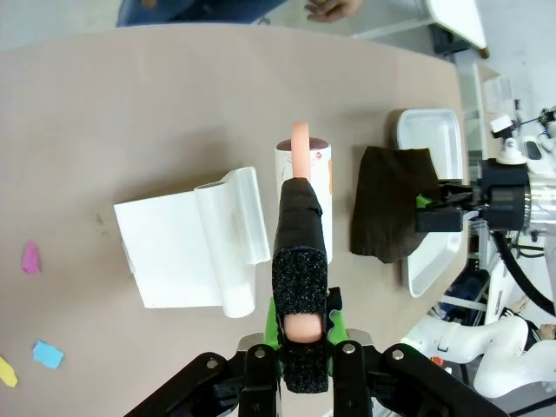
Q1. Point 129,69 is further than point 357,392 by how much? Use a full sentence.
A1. The distance from the camera to point 129,69 exceeds that to point 357,392 by 17.0 cm.

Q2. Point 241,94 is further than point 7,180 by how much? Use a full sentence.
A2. The distance from the camera to point 241,94 exceeds that to point 7,180 by 13.5 cm.

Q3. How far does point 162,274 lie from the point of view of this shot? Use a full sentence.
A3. From where the picture was taken, point 162,274 is about 26.2 cm away.

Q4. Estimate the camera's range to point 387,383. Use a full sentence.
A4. The range from the camera to point 387,383 is 8.8 cm.

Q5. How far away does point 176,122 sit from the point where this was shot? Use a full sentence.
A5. The distance from the camera to point 176,122 is 28.4 cm.

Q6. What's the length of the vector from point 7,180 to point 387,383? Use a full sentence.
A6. Point 7,180 and point 387,383 sit about 28.9 cm from each other.

